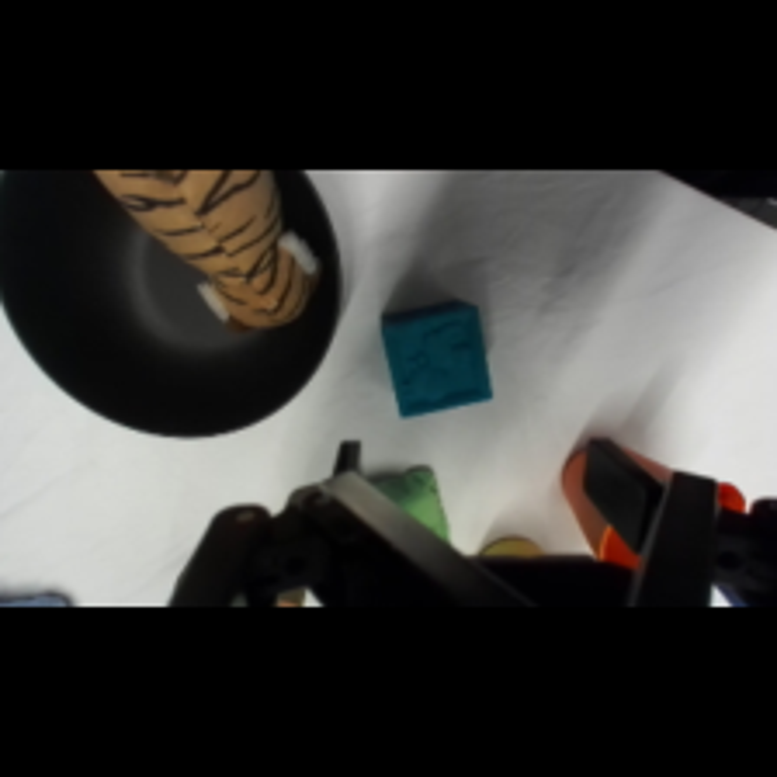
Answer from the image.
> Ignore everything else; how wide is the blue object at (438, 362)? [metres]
0.054 metres
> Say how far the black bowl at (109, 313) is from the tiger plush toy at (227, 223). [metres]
0.130 metres
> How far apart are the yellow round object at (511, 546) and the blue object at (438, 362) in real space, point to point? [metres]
0.169 metres
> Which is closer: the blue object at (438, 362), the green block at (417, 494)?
the blue object
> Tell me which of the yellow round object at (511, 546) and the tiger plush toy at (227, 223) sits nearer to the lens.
the tiger plush toy
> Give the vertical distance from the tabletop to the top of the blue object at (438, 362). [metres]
0.052 metres
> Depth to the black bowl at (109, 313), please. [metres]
0.263 metres
